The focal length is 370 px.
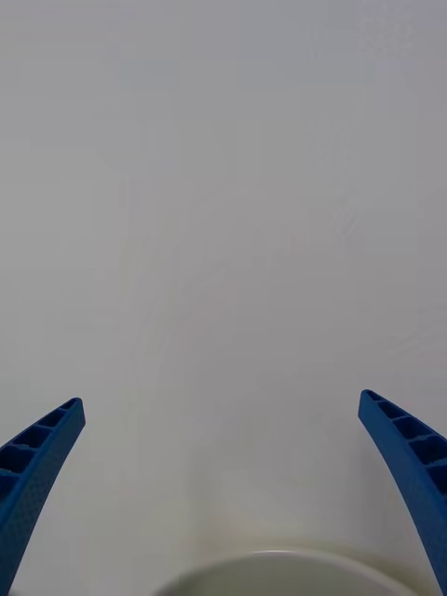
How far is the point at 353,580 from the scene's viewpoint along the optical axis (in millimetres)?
191

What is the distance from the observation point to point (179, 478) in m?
0.228

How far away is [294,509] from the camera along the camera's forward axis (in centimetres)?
20.4

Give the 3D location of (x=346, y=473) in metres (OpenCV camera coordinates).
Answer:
(0.068, 0.095, 0.197)

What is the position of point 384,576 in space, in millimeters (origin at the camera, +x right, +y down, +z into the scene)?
(84, 145, 188)

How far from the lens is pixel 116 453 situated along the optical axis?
0.799 feet

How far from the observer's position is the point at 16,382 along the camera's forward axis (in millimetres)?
271

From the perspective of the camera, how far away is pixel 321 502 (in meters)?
0.200

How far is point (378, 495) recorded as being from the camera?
0.192 m

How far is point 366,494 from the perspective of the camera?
194mm

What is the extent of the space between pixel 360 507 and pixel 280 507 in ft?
0.143

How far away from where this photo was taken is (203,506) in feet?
0.734

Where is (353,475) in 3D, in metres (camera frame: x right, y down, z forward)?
(0.071, 0.096, 0.196)
